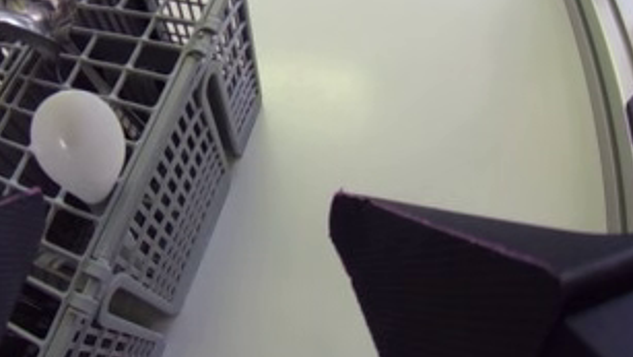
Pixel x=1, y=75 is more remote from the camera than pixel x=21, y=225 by 7.6 cm.
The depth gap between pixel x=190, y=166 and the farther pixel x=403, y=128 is 9.0 cm.
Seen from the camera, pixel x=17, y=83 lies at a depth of 15.8 cm.
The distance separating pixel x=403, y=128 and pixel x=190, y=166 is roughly 14.4 cm.
